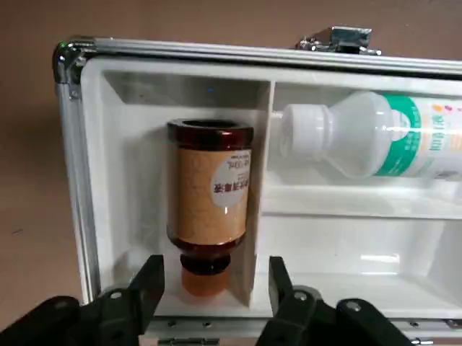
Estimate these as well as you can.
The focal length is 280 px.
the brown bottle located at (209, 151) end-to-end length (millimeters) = 102
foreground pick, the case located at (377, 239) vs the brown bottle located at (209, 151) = brown bottle
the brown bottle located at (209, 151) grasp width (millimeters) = 41
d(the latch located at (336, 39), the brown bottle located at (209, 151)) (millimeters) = 73
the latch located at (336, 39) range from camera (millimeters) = 119
